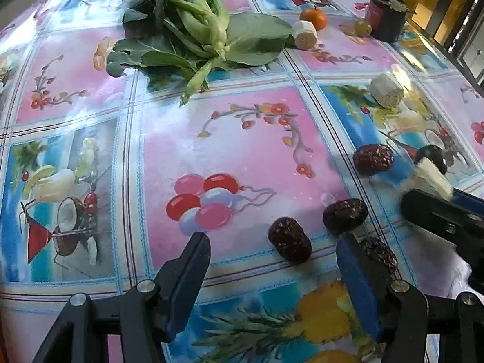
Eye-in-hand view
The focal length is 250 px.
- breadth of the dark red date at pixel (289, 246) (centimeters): 1.6
